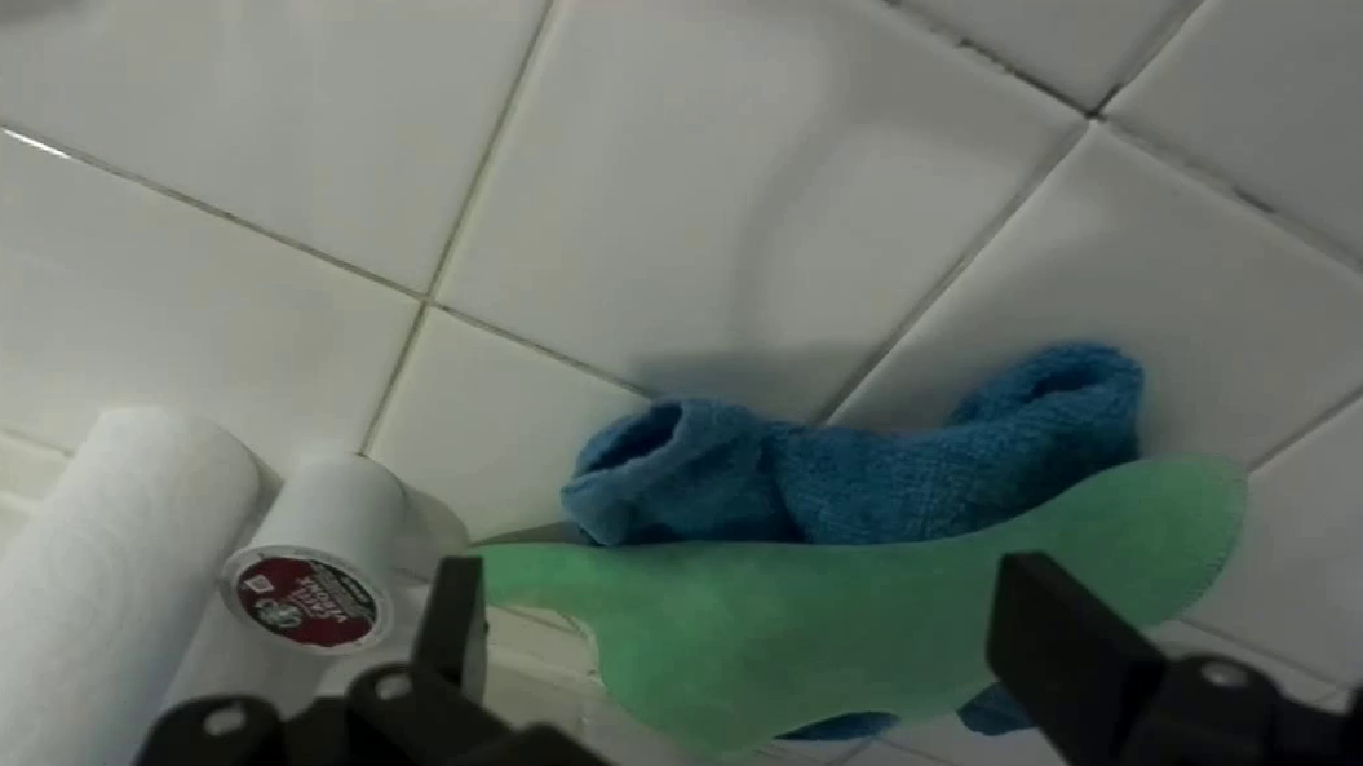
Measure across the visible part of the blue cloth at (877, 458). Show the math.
True size ≈ 14.1 cm
Endpoints: (564, 502), (1135, 422)
Size in the image = sqrt((1135 - 564)^2 + (502 - 422)^2) = 577 px
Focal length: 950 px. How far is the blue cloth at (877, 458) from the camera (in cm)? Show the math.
Depth = focal length * true size / size in the image = 950 * 14.1 / 577 = 23.2 cm
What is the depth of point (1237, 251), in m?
0.212
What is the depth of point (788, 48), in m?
0.193
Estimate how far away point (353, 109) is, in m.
0.212
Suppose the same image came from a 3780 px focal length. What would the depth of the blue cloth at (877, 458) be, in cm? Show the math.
Depth = focal length * true size / size in the image = 3780 * 14.1 / 577 = 92.4 cm
